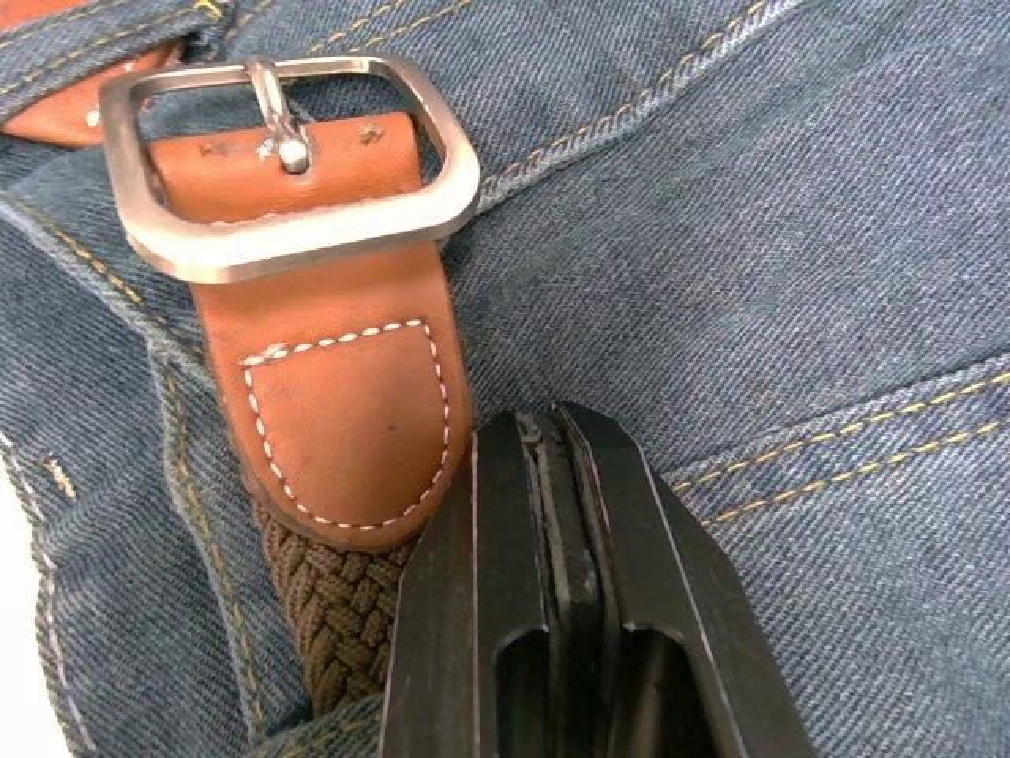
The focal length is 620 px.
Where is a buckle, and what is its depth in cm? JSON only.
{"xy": [209, 253], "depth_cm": 8.1}
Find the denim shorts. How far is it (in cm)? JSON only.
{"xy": [734, 245], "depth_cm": 9.8}
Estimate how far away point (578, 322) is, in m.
0.10
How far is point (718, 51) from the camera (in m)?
0.10
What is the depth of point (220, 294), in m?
0.09
